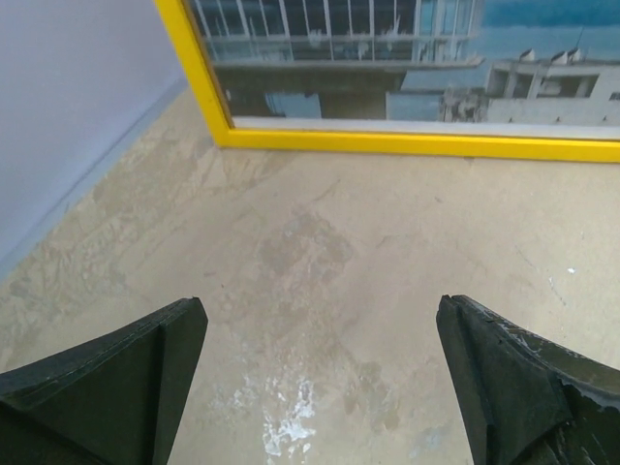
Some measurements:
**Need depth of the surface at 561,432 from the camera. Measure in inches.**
2.8 inches.

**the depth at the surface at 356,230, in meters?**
0.409 meters.

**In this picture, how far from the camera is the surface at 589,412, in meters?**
0.062 meters.

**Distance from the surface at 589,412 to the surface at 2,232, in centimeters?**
55.6 centimeters.

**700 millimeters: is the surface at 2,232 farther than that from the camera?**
No.

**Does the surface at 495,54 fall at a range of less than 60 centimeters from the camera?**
Yes.

